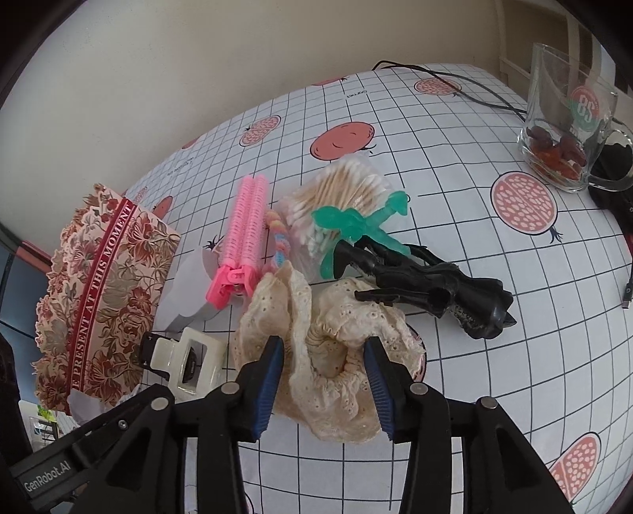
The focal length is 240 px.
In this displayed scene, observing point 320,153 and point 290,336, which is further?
point 320,153

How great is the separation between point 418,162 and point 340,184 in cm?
8.2

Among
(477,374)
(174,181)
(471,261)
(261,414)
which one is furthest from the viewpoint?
(174,181)

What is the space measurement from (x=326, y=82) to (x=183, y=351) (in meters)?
0.419

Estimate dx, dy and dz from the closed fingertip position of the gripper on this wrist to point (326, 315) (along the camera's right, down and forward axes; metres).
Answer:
(0.002, -0.017, -0.012)

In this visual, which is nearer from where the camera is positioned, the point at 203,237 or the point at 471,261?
the point at 471,261

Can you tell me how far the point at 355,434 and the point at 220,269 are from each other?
4.80 inches

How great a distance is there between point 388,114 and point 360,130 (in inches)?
1.70

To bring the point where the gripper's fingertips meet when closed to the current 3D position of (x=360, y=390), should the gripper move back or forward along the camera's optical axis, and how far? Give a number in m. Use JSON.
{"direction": "back", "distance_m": 0.022}

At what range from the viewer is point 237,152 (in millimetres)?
288

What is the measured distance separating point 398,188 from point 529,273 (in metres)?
0.119

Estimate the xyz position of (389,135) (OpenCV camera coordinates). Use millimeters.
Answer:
(68, -142, 206)

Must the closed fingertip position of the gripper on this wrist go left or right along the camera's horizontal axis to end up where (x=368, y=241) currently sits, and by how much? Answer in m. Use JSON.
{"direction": "right", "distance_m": 0.025}

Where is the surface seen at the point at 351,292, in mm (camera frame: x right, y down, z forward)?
(15, 9, 124)

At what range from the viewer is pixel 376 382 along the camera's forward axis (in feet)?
0.287

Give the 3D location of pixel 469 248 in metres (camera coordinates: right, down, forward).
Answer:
(0.099, -0.018, 0.140)

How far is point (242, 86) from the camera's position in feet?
1.145

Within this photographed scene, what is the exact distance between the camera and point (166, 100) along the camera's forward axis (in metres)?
0.332

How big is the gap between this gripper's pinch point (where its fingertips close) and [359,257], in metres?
0.050

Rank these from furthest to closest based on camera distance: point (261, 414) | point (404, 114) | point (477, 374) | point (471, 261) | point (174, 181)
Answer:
1. point (174, 181)
2. point (404, 114)
3. point (471, 261)
4. point (477, 374)
5. point (261, 414)

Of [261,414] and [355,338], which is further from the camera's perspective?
[355,338]

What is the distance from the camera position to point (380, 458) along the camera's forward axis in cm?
10.8

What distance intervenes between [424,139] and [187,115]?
0.490 m

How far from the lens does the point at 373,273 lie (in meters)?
0.128

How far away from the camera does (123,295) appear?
0.178 meters

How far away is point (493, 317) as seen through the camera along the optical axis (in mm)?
96

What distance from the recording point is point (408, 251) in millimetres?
135
